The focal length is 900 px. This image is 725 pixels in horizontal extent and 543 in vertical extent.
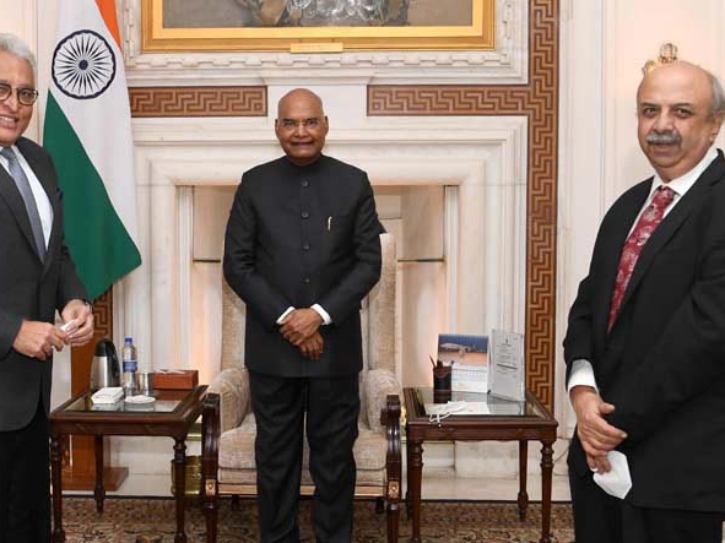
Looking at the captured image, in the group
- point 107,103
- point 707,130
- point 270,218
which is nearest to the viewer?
point 707,130

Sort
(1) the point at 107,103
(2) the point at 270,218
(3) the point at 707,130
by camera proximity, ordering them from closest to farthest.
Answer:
(3) the point at 707,130 < (2) the point at 270,218 < (1) the point at 107,103

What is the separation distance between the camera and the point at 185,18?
14.7 ft

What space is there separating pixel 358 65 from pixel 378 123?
0.30 meters

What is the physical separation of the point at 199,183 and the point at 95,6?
0.98 metres

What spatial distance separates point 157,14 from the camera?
14.6ft

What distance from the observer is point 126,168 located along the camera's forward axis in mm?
4233

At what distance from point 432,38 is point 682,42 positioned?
3.93ft

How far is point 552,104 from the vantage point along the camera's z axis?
4.49 metres

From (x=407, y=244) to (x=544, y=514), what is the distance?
202cm

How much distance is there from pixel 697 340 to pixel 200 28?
3.32 m

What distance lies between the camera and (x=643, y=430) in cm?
193

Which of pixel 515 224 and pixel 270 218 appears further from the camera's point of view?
pixel 515 224

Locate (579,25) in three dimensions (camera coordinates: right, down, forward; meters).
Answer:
(1.05, -1.20, 4.39)

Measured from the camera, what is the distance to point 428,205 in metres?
4.87

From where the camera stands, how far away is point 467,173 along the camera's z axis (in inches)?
179

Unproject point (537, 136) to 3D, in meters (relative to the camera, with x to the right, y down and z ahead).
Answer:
(0.88, -0.67, 4.51)

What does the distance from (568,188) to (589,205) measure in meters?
0.13

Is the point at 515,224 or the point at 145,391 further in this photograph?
the point at 515,224

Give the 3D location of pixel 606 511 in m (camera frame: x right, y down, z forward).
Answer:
(0.56, 0.56, 2.09)

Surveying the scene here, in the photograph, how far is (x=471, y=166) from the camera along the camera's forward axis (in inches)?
178

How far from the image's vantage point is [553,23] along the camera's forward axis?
14.6 feet

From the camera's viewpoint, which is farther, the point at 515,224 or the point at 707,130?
the point at 515,224
